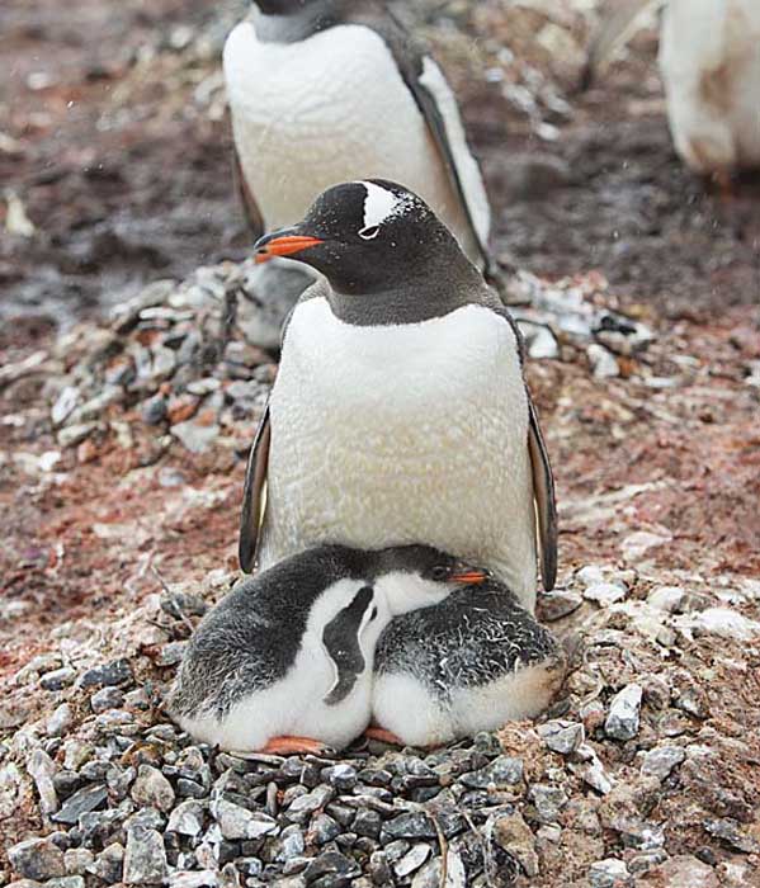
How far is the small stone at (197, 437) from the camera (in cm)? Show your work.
Endpoints: (170, 432), (218, 432)
Actual size: about 15.6 cm
Size in the image = 218 - 170 = 48 px
Focal length: about 1500 px
Distance from the camera = focal length * actual size / size in the image = 1500 * 15.6 / 48 = 487.5 cm
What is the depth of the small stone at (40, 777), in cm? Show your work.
Endpoints: (34, 748), (56, 811)
Actual size: about 13.1 cm
Size in the image = sqrt((56 - 34)^2 + (811 - 748)^2) = 67 px
Distance from the camera = focal length * actual size / size in the image = 1500 * 13.1 / 67 = 293.3 cm
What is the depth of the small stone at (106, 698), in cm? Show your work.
Endpoints: (90, 703), (122, 694)
Actual size: about 7.0 cm
Size in the image = sqrt((122 - 90)^2 + (703 - 694)^2) = 33 px
Distance from the camera = focal length * actual size / size in the image = 1500 * 7.0 / 33 = 318.2 cm
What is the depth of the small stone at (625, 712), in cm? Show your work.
Endpoints: (630, 683), (620, 741)
Actual size: about 11.8 cm
Size in the image = sqrt((630 - 620)^2 + (741 - 683)^2) = 59 px
Distance from the camera = focal length * actual size / size in the image = 1500 * 11.8 / 59 = 300.0 cm
